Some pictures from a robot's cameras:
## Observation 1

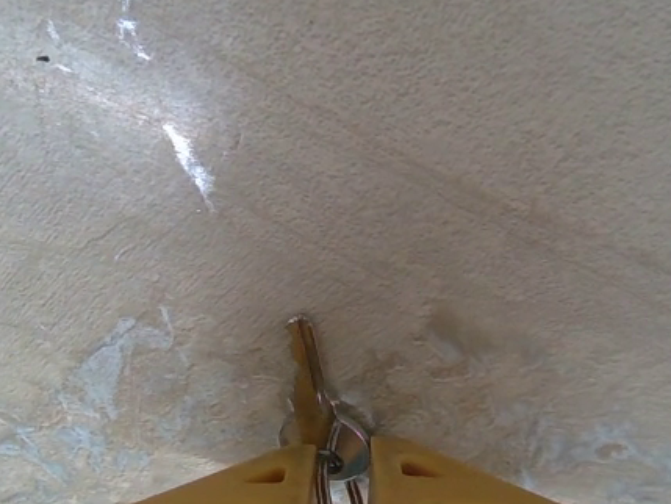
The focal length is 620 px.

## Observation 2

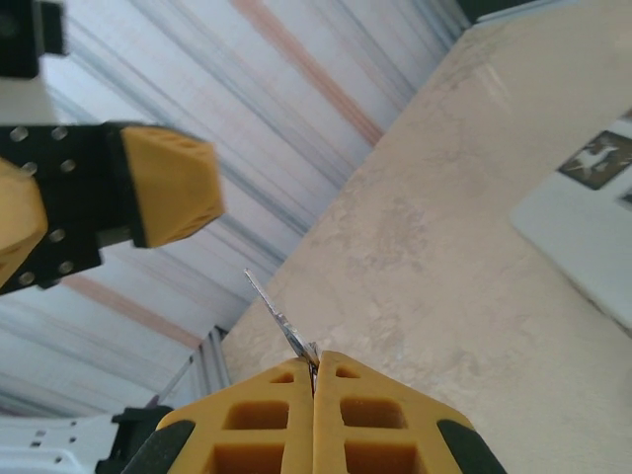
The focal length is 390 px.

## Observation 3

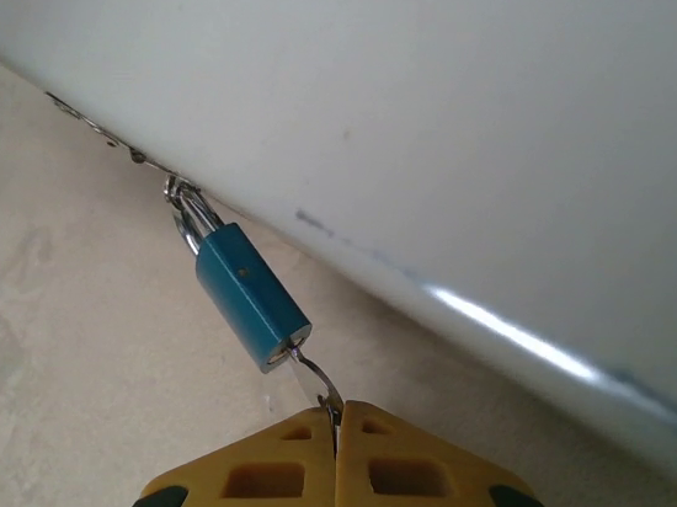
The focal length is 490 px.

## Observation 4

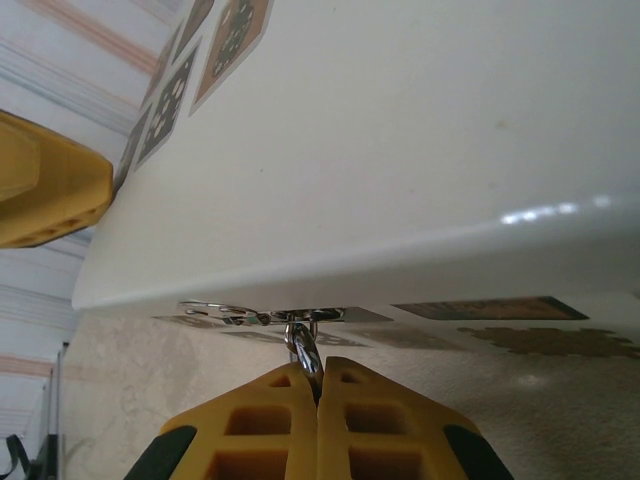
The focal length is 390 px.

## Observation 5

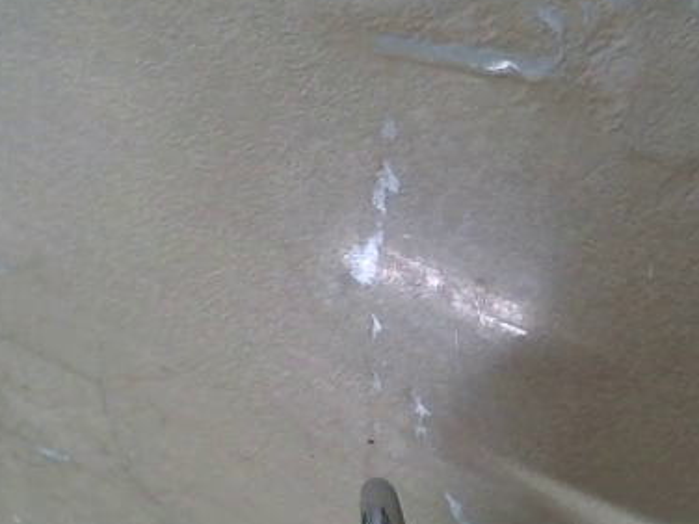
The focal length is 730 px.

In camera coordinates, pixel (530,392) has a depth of 10.1 centimeters.
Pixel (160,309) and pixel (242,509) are 4.3 centimeters apart.
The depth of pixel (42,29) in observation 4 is 55.4 centimeters.
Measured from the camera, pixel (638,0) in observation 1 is 5.8 centimeters away.
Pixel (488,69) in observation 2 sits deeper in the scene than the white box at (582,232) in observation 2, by 33.1 centimeters.
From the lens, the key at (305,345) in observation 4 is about 8.9 centimeters away.
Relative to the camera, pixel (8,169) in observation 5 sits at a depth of 15.0 centimeters.
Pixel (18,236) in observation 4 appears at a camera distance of 15.2 centimeters.
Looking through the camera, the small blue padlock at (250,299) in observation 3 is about 8.5 centimeters away.
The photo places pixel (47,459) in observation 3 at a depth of 15.8 centimeters.
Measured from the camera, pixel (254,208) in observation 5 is 11.8 centimeters away.
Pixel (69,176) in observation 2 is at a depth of 17.7 centimeters.
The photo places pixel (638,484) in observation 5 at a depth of 9.5 centimeters.
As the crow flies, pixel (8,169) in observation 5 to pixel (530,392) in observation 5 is 11.1 centimeters.
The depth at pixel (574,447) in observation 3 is 9.3 centimeters.
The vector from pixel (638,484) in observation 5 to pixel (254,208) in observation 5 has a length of 7.1 centimeters.
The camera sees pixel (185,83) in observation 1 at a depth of 6.7 centimeters.
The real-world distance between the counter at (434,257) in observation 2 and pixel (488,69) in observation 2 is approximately 32.1 centimeters.
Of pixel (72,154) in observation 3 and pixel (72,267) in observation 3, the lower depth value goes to pixel (72,267) in observation 3.
